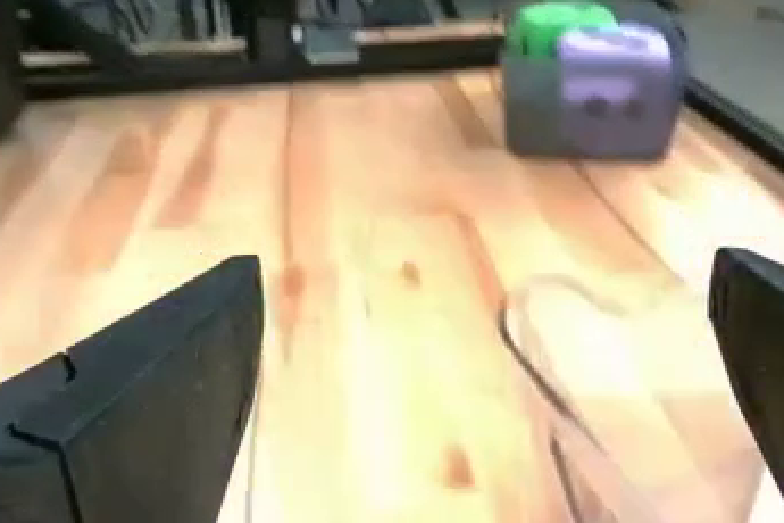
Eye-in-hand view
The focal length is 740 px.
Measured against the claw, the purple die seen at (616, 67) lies right.
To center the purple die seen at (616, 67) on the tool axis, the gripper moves 11.9 cm right and 6.4 cm down.
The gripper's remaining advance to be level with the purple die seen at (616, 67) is 42.4 cm.
